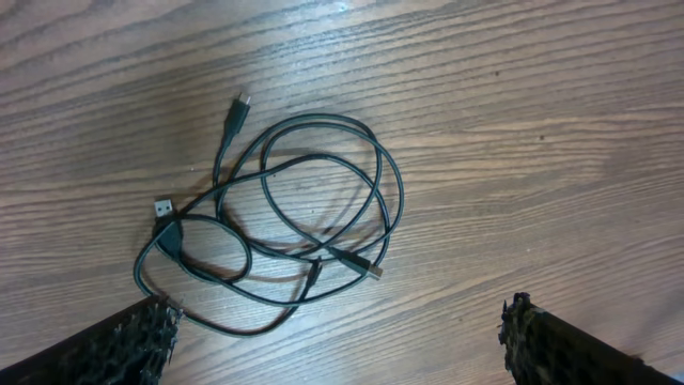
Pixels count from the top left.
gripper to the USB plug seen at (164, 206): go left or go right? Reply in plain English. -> Confirmed: left.
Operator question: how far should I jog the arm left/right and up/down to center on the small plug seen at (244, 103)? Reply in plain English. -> The move is 7.2 centimetres to the left and 2.0 centimetres up.
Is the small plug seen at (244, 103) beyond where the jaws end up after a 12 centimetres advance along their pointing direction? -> yes
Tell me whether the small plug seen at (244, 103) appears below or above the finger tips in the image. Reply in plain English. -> The small plug seen at (244, 103) appears above the finger tips in the image.
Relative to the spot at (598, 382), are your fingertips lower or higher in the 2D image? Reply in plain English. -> The fingertips are higher in the 2D image.
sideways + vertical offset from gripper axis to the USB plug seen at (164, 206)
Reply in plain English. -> To line the gripper up with the USB plug seen at (164, 206) in its own frame, it should move 13.7 centimetres to the left and 5.4 centimetres down.
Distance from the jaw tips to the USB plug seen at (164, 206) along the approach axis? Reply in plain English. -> The USB plug seen at (164, 206) is 16.2 centimetres ahead.
